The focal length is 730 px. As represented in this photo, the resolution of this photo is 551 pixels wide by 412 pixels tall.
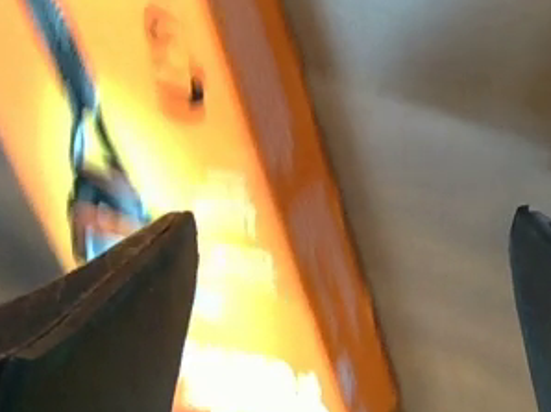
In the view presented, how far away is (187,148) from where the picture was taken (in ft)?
0.613

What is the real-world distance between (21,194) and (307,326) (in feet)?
0.484

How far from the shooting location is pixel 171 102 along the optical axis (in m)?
0.181

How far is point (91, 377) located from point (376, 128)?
10.4 centimetres

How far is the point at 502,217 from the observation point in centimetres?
17.3

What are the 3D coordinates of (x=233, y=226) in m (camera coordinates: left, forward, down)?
(0.010, 0.193, 0.005)

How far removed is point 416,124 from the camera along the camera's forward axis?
0.173m

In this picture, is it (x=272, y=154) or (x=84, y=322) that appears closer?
(x=84, y=322)

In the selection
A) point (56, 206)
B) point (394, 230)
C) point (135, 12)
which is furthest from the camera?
point (56, 206)

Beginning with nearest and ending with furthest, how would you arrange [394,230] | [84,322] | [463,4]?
[84,322], [463,4], [394,230]

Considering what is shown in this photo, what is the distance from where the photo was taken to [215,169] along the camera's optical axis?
185 mm

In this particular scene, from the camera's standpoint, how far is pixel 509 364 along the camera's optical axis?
0.199 m

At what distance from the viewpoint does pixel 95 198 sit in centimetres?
22.3

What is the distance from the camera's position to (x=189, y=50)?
0.551 feet

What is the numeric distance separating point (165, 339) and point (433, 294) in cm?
9.4

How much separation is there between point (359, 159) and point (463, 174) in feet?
0.094

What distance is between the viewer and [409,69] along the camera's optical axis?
0.165 m

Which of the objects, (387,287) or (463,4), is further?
(387,287)

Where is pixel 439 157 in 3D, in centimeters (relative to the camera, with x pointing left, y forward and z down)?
(-4.0, 17.4, -1.2)

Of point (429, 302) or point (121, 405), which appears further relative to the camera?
point (429, 302)

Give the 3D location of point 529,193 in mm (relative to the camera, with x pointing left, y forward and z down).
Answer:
(-59, 165, -3)

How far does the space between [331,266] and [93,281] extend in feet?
0.332

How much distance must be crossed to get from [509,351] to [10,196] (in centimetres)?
20.1
